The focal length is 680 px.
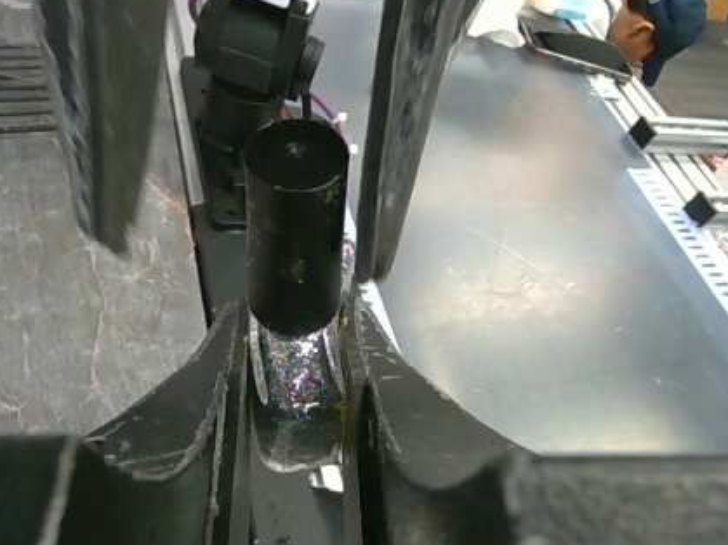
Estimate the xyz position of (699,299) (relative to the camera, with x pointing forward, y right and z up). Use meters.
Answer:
(0.639, 0.301, -0.023)

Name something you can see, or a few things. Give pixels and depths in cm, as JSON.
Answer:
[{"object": "small glittery bottle", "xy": [301, 379], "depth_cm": 11.2}, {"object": "black cap", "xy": [297, 228], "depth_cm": 9.5}]

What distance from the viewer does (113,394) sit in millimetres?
401

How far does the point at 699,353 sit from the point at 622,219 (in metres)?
0.146

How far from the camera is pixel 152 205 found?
0.495 m

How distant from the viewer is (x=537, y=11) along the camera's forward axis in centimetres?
87.4

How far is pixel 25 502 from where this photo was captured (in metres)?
0.033

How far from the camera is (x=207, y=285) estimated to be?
46.9cm

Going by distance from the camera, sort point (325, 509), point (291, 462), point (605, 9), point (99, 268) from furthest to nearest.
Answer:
point (605, 9)
point (99, 268)
point (325, 509)
point (291, 462)

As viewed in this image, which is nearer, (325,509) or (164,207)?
(325,509)

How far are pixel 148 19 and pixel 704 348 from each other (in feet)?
1.984

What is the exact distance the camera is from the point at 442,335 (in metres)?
0.512

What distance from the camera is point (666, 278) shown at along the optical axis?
2.104 feet

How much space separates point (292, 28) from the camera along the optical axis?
442mm

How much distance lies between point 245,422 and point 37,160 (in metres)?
0.468

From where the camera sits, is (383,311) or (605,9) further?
(605,9)

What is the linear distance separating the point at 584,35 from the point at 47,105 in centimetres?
66.0

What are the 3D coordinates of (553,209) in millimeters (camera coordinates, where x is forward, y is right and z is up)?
(649, 176, 60)
